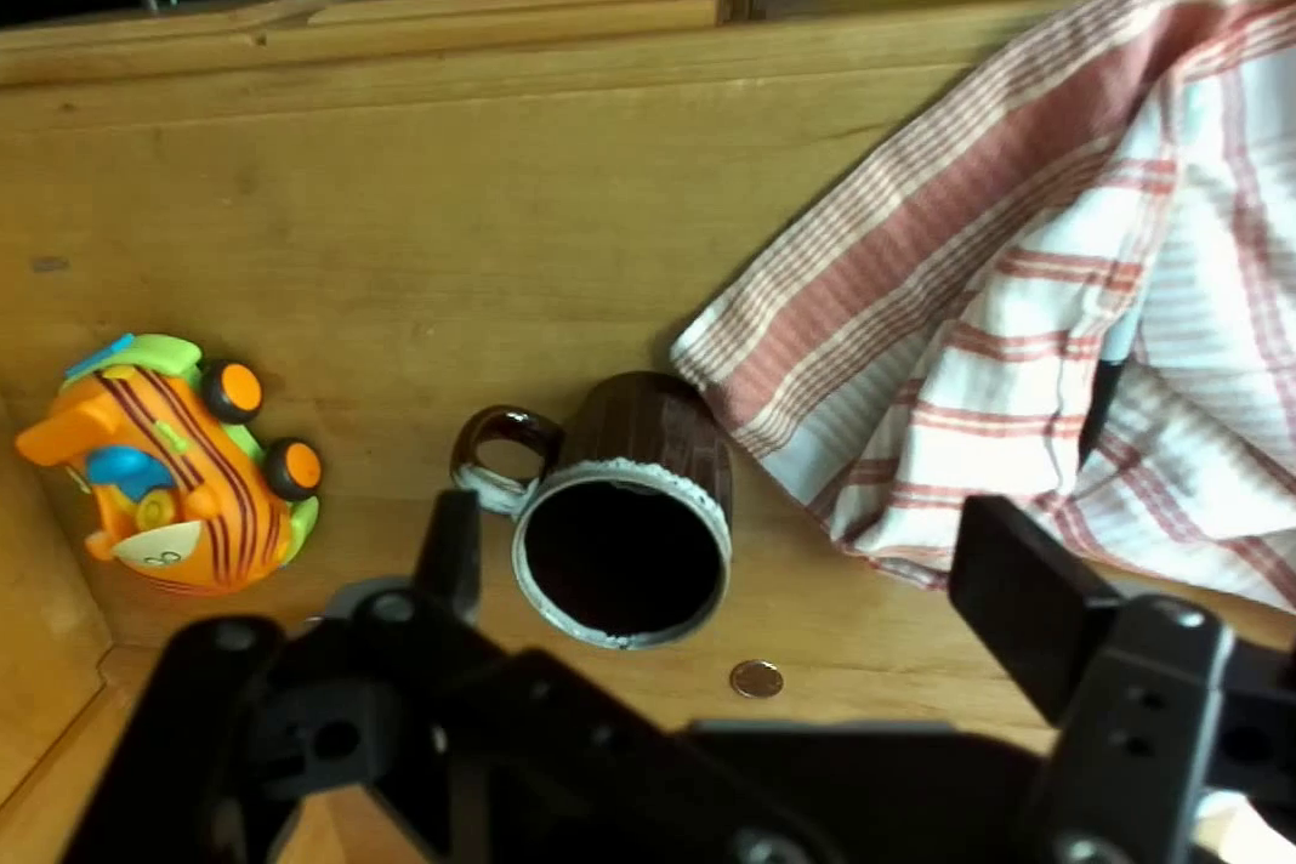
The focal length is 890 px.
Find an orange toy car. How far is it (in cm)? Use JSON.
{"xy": [187, 476], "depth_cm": 36.6}
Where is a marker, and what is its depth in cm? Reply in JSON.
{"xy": [1102, 408], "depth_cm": 31.0}
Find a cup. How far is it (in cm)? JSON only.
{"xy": [648, 422], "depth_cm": 30.3}
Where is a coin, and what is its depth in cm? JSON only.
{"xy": [757, 680], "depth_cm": 42.8}
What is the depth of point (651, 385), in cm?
33.7
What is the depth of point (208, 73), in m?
0.336
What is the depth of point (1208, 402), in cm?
29.1
